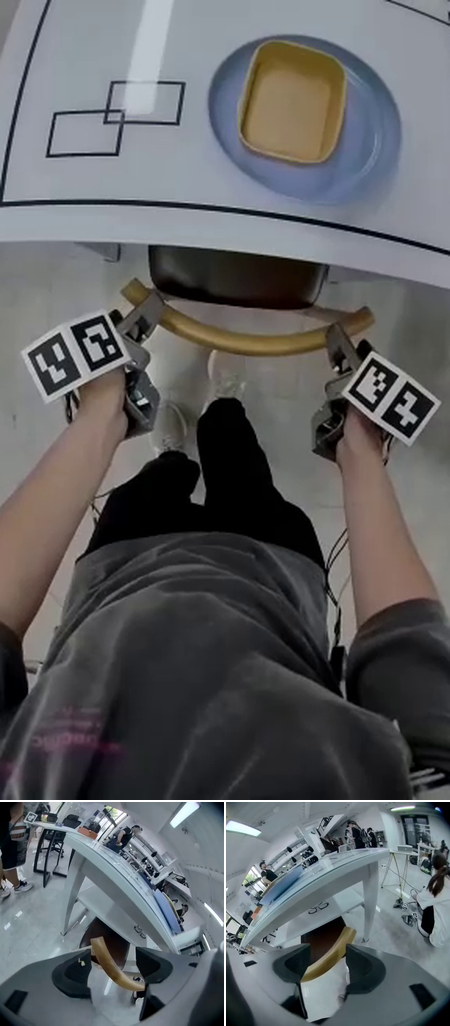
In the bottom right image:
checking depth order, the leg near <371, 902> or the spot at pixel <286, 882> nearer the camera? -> spot at pixel <286, 882>
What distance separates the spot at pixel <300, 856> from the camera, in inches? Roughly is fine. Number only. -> 77
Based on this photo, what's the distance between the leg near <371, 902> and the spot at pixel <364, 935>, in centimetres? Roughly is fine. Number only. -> 45
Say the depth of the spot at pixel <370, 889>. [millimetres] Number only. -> 226
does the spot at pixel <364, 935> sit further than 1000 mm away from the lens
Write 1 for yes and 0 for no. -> 0
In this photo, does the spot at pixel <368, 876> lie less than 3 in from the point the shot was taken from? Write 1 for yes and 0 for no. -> 0
